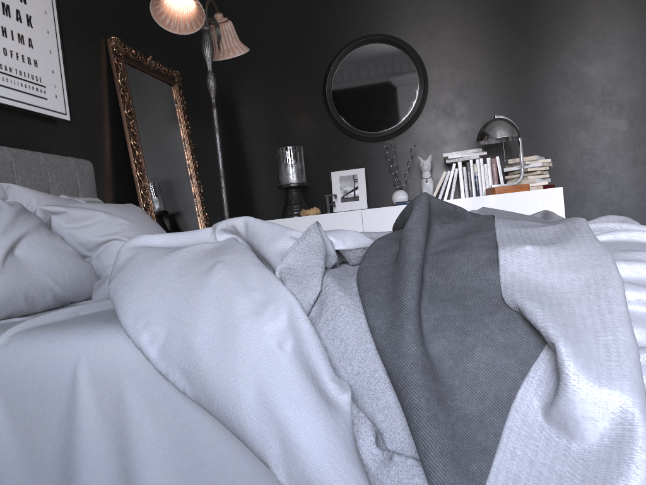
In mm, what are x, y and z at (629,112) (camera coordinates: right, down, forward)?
(2466, -1134, 4503)

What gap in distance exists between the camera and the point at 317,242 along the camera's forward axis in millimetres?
1389

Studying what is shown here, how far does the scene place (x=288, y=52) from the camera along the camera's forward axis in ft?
16.6

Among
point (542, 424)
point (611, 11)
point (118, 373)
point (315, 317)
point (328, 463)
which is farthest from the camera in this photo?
point (611, 11)

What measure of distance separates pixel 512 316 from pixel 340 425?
366mm

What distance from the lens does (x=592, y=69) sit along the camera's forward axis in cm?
454

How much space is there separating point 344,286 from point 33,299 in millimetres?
1085

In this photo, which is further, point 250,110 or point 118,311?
point 250,110

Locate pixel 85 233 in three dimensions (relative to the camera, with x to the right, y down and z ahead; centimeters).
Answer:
(-99, -8, 234)

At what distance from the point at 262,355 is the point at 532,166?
376 centimetres

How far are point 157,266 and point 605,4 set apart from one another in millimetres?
4558

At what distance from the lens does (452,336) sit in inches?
39.7

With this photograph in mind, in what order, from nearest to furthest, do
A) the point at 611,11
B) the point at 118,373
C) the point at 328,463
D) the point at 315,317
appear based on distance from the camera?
the point at 328,463 < the point at 315,317 < the point at 118,373 < the point at 611,11

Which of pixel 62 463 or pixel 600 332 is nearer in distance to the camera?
pixel 600 332

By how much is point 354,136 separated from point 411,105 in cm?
56

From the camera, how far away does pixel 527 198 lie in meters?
4.09

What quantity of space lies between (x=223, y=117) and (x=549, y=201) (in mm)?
2963

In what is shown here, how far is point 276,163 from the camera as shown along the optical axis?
4915mm

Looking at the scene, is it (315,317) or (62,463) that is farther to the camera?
(62,463)

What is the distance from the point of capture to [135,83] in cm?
396

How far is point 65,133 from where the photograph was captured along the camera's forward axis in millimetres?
3224

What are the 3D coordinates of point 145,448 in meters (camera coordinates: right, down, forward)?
(-0.40, 0.44, 1.26)

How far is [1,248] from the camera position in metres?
1.69
